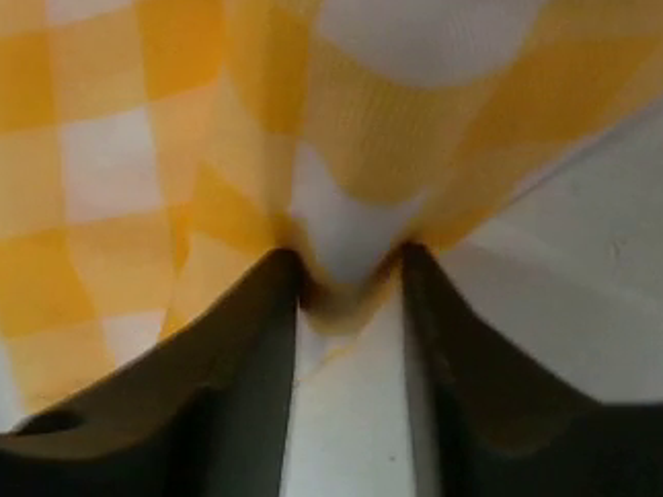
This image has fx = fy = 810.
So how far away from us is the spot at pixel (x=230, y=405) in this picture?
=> 9.0 centimeters.
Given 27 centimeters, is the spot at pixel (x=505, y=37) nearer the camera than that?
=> Yes.
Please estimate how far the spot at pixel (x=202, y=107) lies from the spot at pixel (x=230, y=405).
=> 11.8 centimeters.
